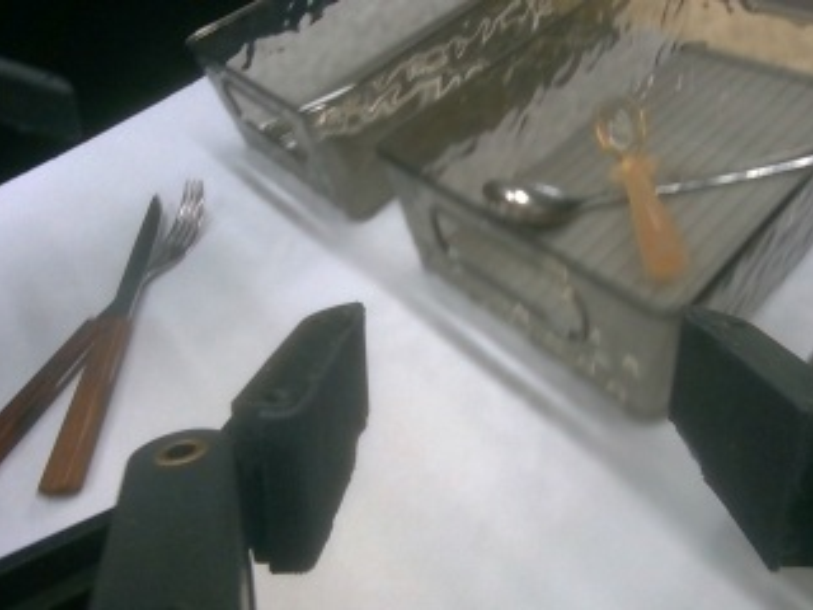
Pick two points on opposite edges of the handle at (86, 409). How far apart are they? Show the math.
Physical size ≈ 9.4 cm
Edge pixels: (58, 495), (116, 319)
Apparent size = √((116 - 58)² + (495 - 319)²) = 185 px
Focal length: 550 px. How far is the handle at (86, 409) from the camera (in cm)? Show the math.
Depth = focal length × physical size / apparent size = 550 × 9.4 / 185 = 27.9 cm
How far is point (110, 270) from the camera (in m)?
0.342
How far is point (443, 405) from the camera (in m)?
0.245
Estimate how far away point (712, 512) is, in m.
0.199
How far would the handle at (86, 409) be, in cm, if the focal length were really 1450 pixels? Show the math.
Depth = focal length × physical size / apparent size = 1450 × 9.4 / 185 = 73.7 cm
